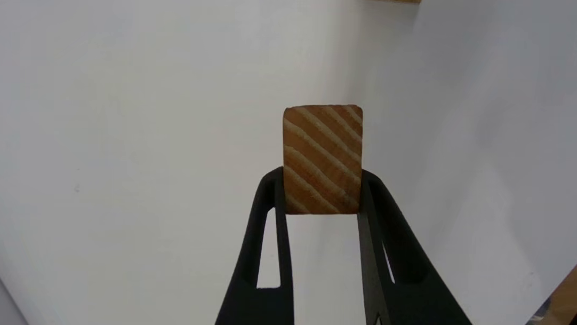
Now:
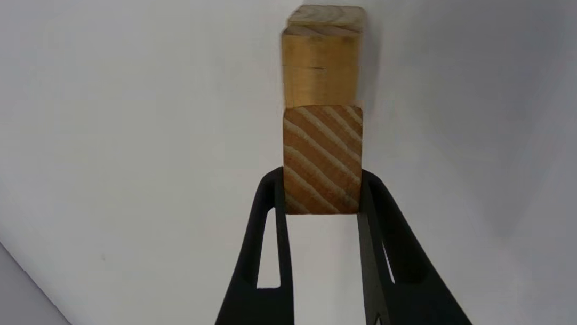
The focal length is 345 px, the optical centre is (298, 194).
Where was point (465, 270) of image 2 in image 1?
[487, 176]
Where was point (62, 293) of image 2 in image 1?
[7, 243]
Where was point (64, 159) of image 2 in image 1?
[56, 39]
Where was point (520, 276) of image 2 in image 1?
[537, 180]
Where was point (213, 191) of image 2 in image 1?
[236, 81]
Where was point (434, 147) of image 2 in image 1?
[484, 21]
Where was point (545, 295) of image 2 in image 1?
[557, 202]
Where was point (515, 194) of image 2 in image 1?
[551, 78]
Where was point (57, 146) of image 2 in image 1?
[51, 20]
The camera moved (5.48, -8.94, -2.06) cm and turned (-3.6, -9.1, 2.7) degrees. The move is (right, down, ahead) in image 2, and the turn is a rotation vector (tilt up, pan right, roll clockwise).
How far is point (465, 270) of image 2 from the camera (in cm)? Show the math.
In image 1: (487, 176)
Lens distortion: small
Without the rotation = (487, 176) rotated by (3.6, 9.1, -2.7) degrees = (566, 140)
Parallax in y = 140 - 270 = -130 px
Pixels from centre = 140 - 194 = -54 px
Depth = (focal length * move down - pixels from centre * move ahead) / parallax = (345 * (-8.94) - (-54) * (-2.06)) / (-130) = (-3084.3 - 111.24) / (-130) = -3195.54 / (-130) = 24.6 cm
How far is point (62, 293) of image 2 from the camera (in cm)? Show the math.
In image 1: (7, 243)
Lens distortion: small
Without the rotation = (7, 243) rotated by (3.6, 9.1, -2.7) degrees = (94, 228)
Parallax in y = 228 - 293 = -65 px
Pixels from centre = 228 - 194 = 34 px
Depth = (focal length * move down - pixels from centre * move ahead) / parallax = (345 * (-8.94) - 34 * (-2.06)) / (-65) = (-3084.3 - (-70.04)) / (-65) = -3014.26 / (-65) = 46.4 cm
